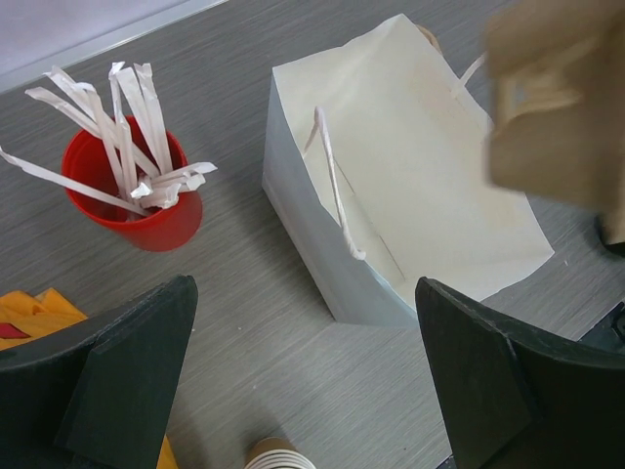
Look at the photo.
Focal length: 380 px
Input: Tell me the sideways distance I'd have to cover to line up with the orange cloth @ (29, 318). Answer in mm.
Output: About 293 millimetres to the left, I think.
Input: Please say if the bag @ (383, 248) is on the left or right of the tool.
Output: Right, that's it.
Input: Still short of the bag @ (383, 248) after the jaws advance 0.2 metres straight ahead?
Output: Yes.
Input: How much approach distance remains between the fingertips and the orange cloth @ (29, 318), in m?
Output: 0.109 metres from the fingertips.
